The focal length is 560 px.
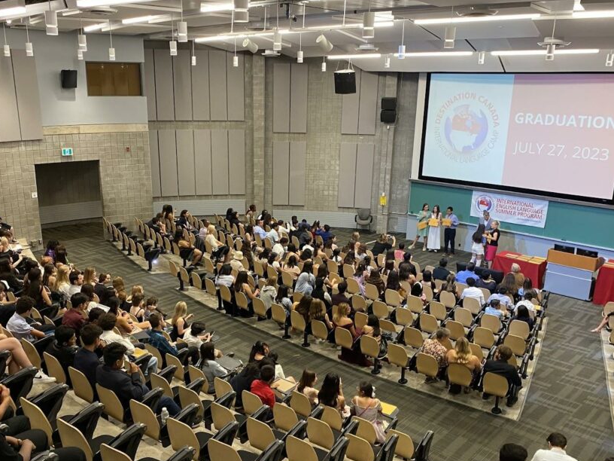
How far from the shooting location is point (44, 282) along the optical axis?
8.62 m

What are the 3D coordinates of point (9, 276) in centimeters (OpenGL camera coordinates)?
(-460, -70, -847)

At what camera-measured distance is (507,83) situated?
15.0 meters

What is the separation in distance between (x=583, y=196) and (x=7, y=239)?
1312 cm

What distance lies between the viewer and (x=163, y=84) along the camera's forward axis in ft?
57.0

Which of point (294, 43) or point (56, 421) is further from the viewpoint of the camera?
point (294, 43)

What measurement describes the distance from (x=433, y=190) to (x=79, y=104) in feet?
34.4

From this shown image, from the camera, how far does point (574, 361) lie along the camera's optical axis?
963 cm

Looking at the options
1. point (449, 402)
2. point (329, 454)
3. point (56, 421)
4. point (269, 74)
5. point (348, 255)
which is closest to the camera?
point (56, 421)

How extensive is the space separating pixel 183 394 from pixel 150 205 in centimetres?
1206

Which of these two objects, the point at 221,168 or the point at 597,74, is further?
the point at 221,168

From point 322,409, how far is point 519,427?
10.6ft

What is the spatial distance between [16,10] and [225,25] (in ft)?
20.4

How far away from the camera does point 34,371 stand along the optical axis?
4774 millimetres

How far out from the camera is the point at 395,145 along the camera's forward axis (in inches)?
700

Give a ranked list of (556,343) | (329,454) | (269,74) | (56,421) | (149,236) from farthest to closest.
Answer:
(269,74) > (149,236) > (556,343) > (329,454) > (56,421)

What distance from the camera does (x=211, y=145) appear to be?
18.2 m

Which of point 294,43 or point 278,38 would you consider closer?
point 278,38

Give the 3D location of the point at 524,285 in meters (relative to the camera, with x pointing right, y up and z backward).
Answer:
(4.41, -1.13, -11.35)

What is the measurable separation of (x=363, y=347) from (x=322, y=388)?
2.57m

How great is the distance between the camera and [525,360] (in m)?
8.56

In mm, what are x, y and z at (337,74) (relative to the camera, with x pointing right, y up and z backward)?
(797, 4103, -14826)

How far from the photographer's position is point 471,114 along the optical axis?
51.9 ft
